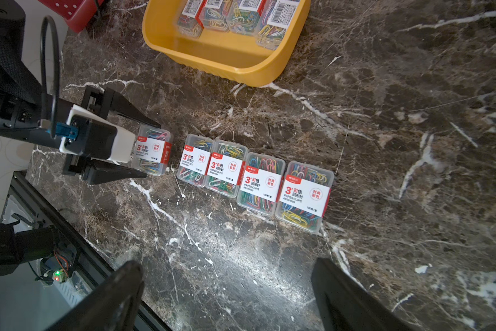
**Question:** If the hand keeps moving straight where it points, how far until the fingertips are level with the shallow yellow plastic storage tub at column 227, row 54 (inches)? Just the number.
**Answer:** 11.2

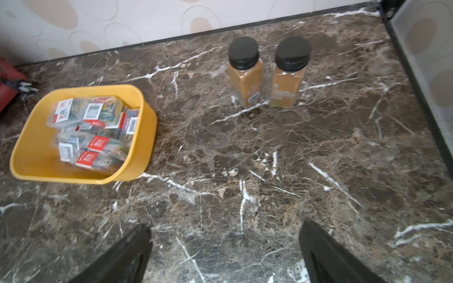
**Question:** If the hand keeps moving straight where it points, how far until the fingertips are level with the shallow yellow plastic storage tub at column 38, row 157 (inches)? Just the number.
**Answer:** 7.7

